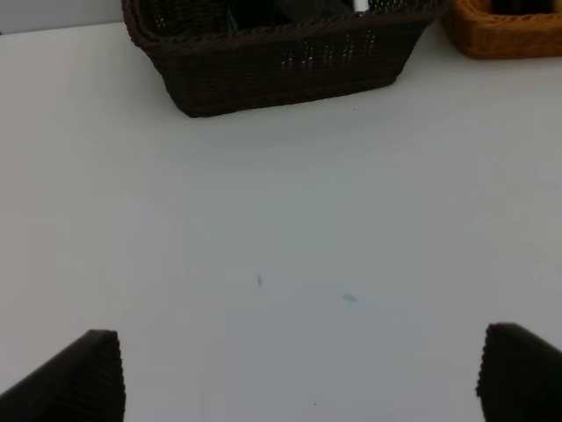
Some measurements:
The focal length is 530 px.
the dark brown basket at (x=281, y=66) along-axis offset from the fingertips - 42 cm.
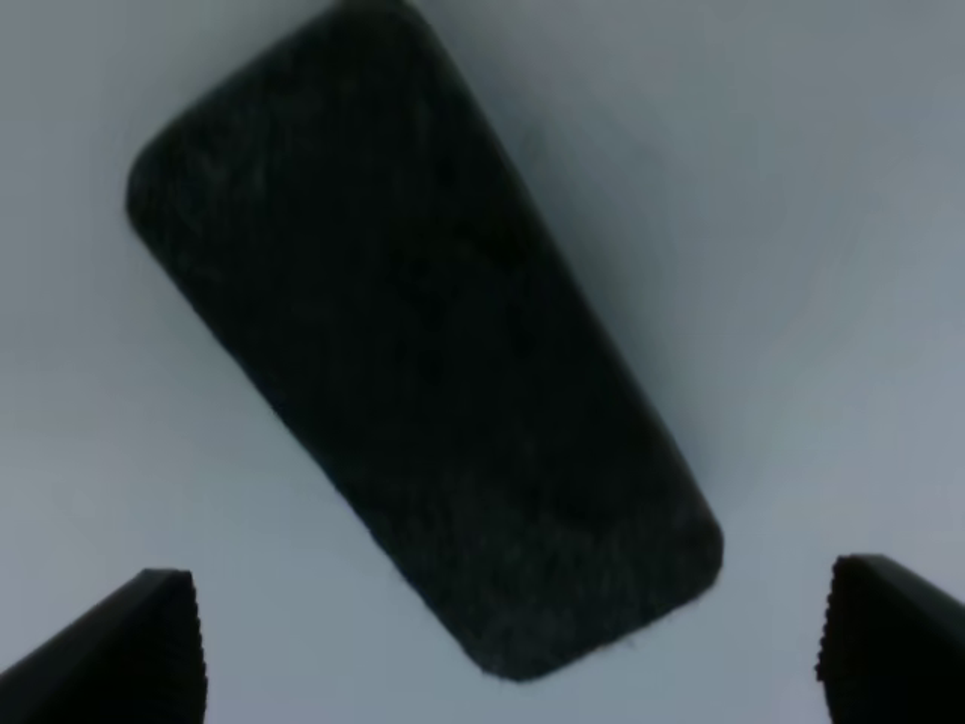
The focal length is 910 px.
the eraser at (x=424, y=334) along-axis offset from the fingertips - 3 cm.
